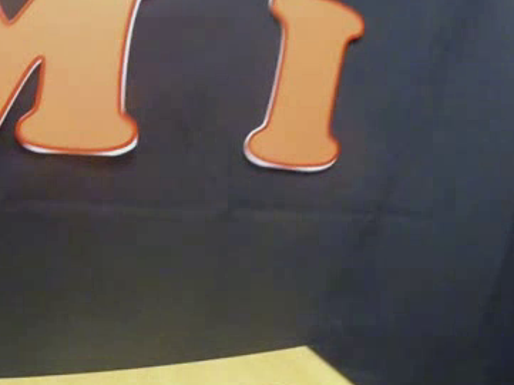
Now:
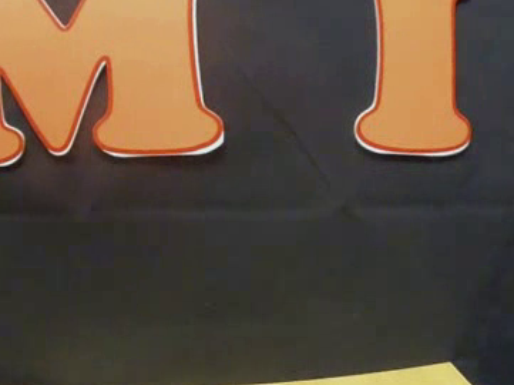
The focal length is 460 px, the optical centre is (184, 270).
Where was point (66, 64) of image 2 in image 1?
[1, 59]
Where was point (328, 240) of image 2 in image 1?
[209, 237]
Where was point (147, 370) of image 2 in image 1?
[36, 357]
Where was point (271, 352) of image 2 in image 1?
[151, 338]
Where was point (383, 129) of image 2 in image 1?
[268, 144]
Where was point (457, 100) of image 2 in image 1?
[332, 125]
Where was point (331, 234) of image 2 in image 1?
[212, 232]
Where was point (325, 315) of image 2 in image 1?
[200, 304]
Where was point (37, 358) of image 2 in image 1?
out of view
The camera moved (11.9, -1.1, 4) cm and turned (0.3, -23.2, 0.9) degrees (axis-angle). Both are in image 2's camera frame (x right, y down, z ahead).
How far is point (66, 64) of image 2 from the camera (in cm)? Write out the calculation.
Same point in image 1: (1, 59)
Lens distortion: too large to triangulate
Depth by eye ≈ 48.9 cm
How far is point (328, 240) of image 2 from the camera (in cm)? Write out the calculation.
Same point in image 1: (209, 237)
Lens distortion: too large to triangulate
Depth by eye ≈ 58.7 cm
